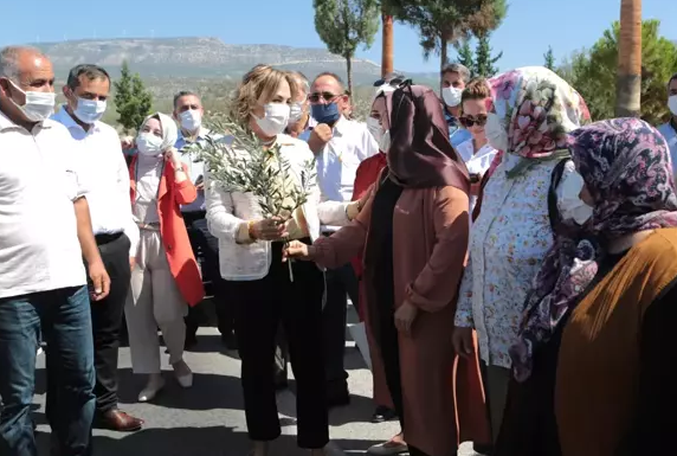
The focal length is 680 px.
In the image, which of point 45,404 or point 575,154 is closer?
point 575,154

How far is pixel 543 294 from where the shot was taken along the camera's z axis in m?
2.11

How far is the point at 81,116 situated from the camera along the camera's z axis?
436cm

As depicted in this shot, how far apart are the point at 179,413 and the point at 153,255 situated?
45.5 inches

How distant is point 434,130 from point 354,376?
9.17ft

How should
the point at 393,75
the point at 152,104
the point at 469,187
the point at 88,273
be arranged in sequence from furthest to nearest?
the point at 152,104 > the point at 393,75 > the point at 88,273 > the point at 469,187

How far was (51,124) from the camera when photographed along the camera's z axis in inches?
134

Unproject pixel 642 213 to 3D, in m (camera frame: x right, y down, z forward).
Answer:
(0.81, -0.04, 1.81)

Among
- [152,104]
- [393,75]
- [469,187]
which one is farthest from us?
[152,104]

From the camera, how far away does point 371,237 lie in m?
3.28

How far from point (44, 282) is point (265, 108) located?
53.6 inches

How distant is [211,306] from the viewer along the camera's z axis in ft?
23.6

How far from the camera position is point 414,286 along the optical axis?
2.93 metres

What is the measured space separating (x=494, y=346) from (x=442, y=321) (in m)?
0.37

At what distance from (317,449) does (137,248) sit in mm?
2181

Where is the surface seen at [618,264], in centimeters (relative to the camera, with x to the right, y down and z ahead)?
(74, 10, 180)

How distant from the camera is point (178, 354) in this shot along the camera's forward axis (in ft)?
16.9

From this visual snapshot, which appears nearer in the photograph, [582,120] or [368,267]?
[582,120]

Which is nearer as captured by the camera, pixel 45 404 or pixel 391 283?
pixel 391 283

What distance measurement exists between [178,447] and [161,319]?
1122 mm

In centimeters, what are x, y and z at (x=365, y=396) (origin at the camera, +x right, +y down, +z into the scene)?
(19, 120, 489)

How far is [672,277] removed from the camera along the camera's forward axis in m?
1.61

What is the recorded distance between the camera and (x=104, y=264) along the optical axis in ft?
14.0
